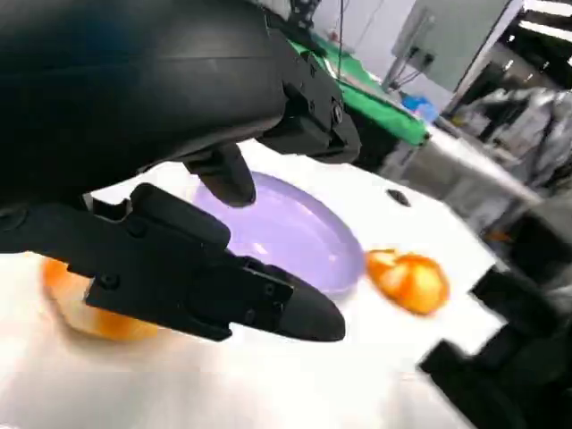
Q1. How much distance separates the camera from point (441,305)?
(A) 87.1 cm (B) 42.3 cm
A1. (B) 42.3 cm

Q2. Work out how far the lilac plate at pixel (287,233) is from the camera's viewpoint.
(A) 29.3 cm (B) 41.3 cm
A2. (B) 41.3 cm

Q3. Point (535,17) is how far from the camera?
(A) 414.1 cm (B) 1864.9 cm (C) 878.8 cm
A3. (A) 414.1 cm

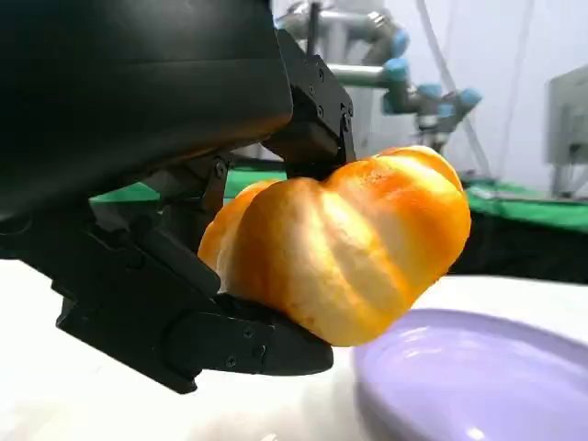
Q4. How much distance separates the camera from point (28,366)?
(A) 82.8 cm (B) 23.8 cm (C) 12.8 cm (D) 44.4 cm
A4. (B) 23.8 cm

Q5. Work out how far point (413,380) is from the camera's viewpoint.
(A) 53.8 cm (B) 25.1 cm
A5. (B) 25.1 cm

Q6. Point (2,322) is how far from the camera?
(A) 29.1 cm (B) 20.2 cm (C) 41.9 cm
A6. (A) 29.1 cm

